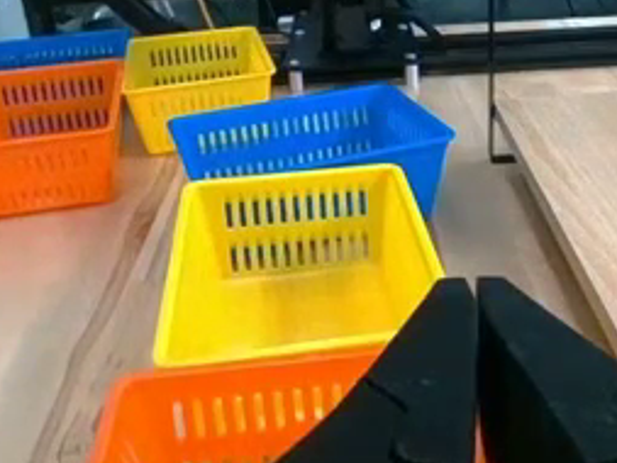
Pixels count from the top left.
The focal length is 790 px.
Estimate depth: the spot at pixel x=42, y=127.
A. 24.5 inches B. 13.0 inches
A
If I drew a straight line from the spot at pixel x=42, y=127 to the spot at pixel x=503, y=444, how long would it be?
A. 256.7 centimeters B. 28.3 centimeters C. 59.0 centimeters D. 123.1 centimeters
C
